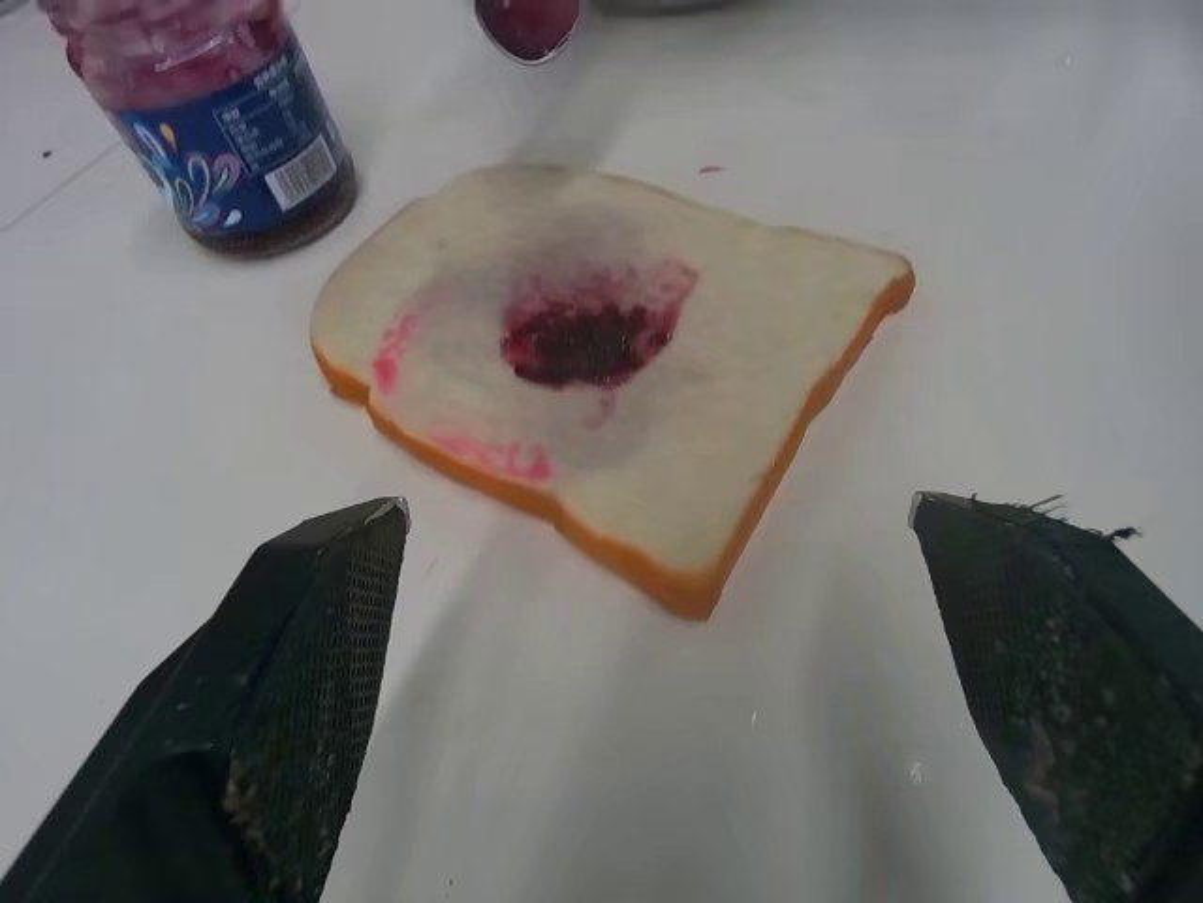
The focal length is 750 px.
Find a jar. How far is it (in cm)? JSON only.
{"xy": [207, 85], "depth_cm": 18.7}
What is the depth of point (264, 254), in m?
0.23
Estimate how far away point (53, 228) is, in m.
0.26
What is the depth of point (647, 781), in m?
0.13
